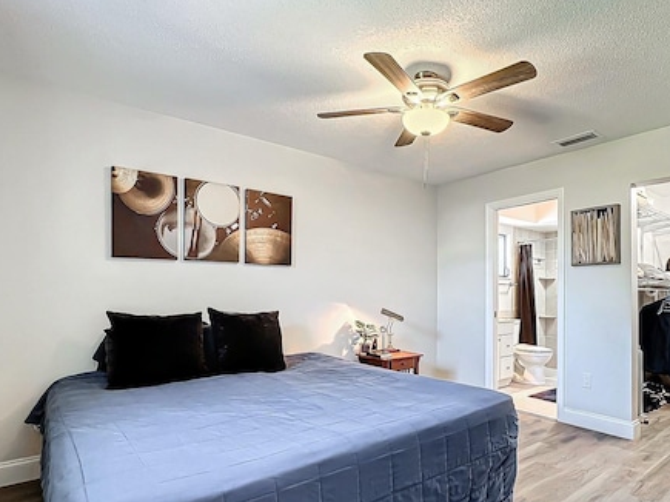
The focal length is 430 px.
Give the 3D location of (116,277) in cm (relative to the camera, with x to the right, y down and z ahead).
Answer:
(-148, 21, 315)

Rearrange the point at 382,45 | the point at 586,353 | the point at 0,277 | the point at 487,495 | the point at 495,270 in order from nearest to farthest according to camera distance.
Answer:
the point at 487,495 → the point at 382,45 → the point at 0,277 → the point at 586,353 → the point at 495,270

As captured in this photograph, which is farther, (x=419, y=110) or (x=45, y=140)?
(x=45, y=140)

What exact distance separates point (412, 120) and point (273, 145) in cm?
177

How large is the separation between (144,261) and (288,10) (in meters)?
2.00

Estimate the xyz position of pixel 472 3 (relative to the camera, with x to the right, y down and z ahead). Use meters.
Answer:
(0.62, -1.08, 1.94)

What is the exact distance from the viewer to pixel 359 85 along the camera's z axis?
8.90 feet

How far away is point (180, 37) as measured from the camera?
93.1 inches

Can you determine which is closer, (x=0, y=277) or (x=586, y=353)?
(x=0, y=277)

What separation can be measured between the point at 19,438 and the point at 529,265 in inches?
235

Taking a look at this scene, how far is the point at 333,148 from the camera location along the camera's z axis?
390 centimetres

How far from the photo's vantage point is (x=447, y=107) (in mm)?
2493

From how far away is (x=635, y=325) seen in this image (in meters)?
3.16

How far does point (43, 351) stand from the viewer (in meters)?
2.88

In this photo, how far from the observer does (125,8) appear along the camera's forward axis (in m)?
2.18

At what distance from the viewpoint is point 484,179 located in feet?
14.8

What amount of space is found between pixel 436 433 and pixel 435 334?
127 inches

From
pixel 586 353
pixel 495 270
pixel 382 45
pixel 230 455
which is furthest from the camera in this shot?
pixel 495 270

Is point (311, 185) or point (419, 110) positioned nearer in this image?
point (419, 110)

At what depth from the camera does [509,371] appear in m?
5.20

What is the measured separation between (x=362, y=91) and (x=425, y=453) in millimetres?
2142

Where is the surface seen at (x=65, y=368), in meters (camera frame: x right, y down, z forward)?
(-1.71, 0.78, 2.93)

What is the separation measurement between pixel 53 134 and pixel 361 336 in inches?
108
